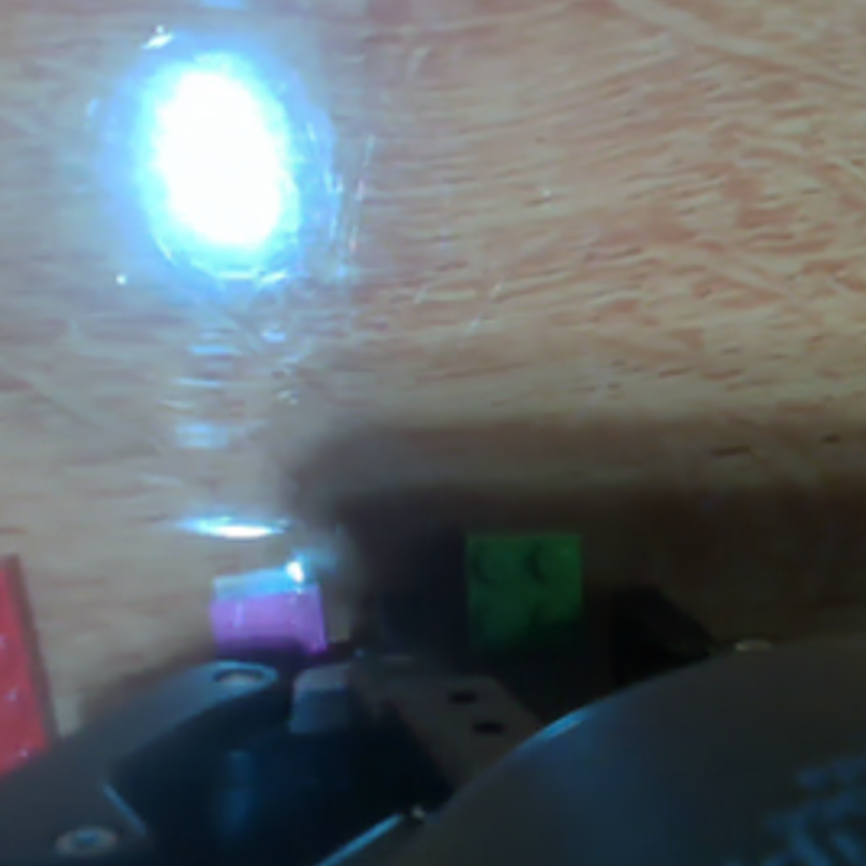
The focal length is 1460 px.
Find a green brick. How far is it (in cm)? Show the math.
Position in the image: (518, 563)
Edges: (523, 534), (523, 647)
Apparent size = 647 − 534 = 113 px
Real size ≈ 1.6 cm
Depth = focal length × real size / apparent size = 1460 × 1.6 / 113 = 20.7 cm
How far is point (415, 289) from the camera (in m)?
0.22
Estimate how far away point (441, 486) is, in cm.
21.8
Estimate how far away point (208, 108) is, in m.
0.22
